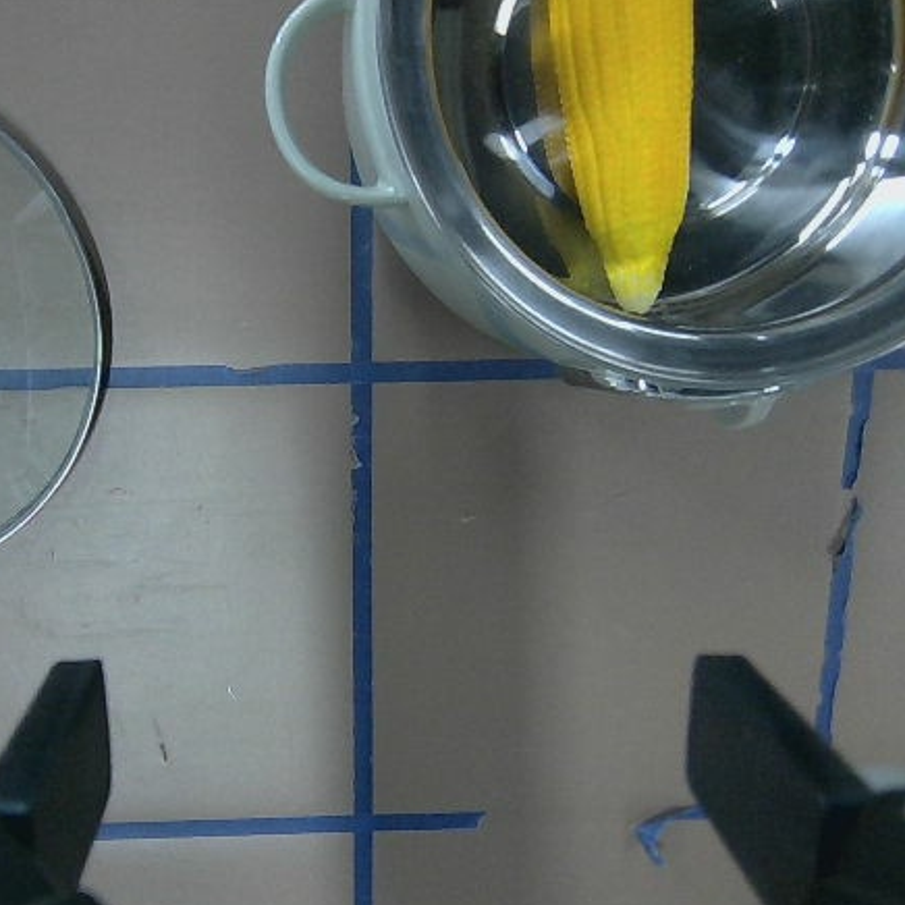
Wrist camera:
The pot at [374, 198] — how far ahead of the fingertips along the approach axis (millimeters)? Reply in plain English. The remaining forward travel before the fingers are even with the pot at [374, 198] is 183 millimeters.
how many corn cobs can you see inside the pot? there's one corn cob in the pot.
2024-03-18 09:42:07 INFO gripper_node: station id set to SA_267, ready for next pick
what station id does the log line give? the station id is SA_267.
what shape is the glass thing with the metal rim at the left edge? it looks round, though only part of it is in view.
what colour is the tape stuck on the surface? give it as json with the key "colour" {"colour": "blue"}
